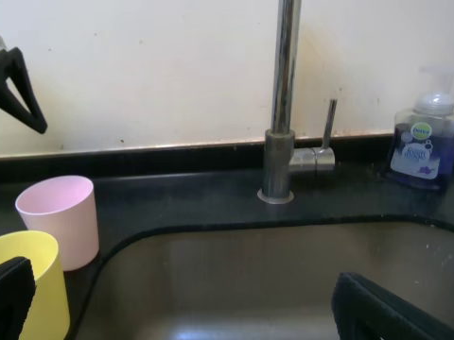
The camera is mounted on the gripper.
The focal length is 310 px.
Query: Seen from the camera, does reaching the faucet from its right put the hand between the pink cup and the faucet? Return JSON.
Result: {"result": "no"}
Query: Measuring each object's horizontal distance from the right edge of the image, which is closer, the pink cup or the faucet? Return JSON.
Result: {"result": "the faucet"}
